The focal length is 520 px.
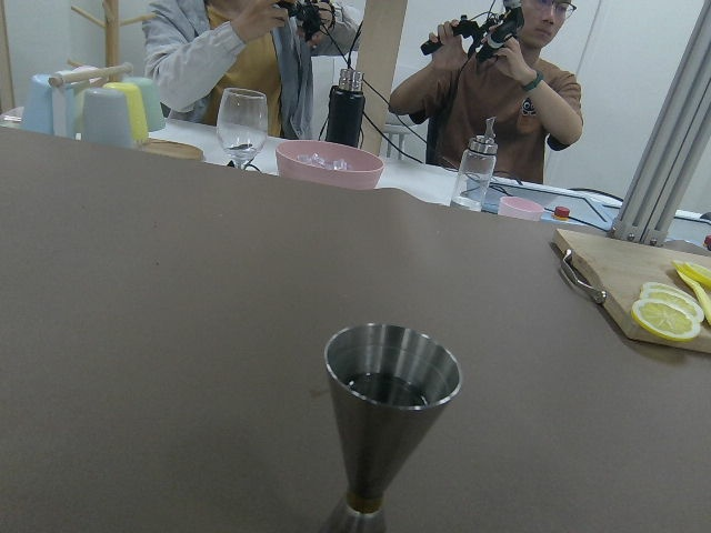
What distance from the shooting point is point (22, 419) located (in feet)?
0.896

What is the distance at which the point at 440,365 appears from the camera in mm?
188

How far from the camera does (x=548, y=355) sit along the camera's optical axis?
423mm

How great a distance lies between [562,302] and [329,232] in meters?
0.256

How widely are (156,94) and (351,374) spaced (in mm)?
878

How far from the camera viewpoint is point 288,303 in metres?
0.427

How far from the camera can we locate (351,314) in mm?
428

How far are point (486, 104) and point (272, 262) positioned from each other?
1337 mm

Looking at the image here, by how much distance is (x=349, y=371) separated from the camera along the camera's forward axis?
0.637ft

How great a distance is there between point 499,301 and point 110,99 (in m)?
0.637

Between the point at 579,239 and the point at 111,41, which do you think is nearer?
the point at 579,239

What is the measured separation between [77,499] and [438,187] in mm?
1077

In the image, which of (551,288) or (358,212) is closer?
(551,288)

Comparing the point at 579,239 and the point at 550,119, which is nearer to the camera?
the point at 579,239

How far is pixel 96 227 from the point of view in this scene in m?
0.493

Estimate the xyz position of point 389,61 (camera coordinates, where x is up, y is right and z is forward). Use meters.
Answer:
(0.495, 0.079, 1.228)

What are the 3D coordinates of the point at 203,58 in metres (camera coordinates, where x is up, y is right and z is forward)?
(0.510, -0.368, 1.246)

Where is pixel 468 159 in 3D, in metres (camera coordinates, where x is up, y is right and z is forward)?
(0.199, 0.202, 0.930)

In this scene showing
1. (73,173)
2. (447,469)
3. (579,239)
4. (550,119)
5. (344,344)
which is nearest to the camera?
(344,344)

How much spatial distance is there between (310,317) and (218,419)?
0.435 ft

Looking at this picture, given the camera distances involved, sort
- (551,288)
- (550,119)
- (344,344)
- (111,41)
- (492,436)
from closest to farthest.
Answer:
(344,344) < (492,436) < (551,288) < (111,41) < (550,119)

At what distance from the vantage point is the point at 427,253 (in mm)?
571

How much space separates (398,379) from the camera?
0.648ft
